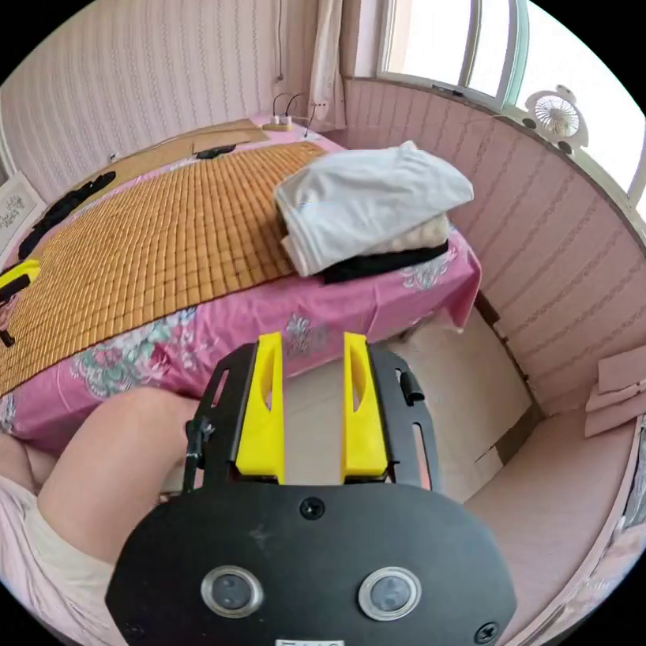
How far is the spot at pixel (377, 505) from the spot at pixel (334, 519)? Answer in a sentence. Taking depth into account, the spot at pixel (377, 505) and the spot at pixel (334, 519) are 0.4 inches apart.
Give the depth of the spot at pixel (364, 508) relative to the camera. Answer in a sentence. The spot at pixel (364, 508) sits 1.6 inches from the camera.
How far are the spot at pixel (364, 508) and the spot at pixel (310, 495) from each other? Answer in a sentence. A straight line from the spot at pixel (364, 508) to the spot at pixel (310, 495) would be 0.5 inches long.
How far does the spot at pixel (310, 495) lie from the point of view of this shot? Answer in a sentence. The spot at pixel (310, 495) sits 1.7 inches from the camera.
For the log: distance between the spot at pixel (386, 490) and the spot at pixel (361, 497)? Answer in a sentence. The distance of the spot at pixel (386, 490) from the spot at pixel (361, 497) is about 0.3 inches.
